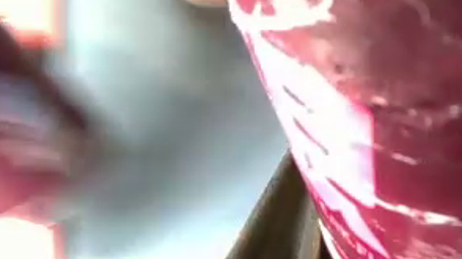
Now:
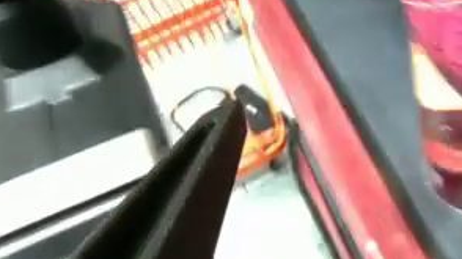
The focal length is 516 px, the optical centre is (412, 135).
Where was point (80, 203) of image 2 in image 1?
out of view
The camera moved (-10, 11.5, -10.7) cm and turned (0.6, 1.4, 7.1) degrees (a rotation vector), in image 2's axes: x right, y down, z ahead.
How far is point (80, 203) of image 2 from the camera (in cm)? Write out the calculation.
In image 1: out of view, so can't triangulate
Depth by eye ≈ 40.2 cm
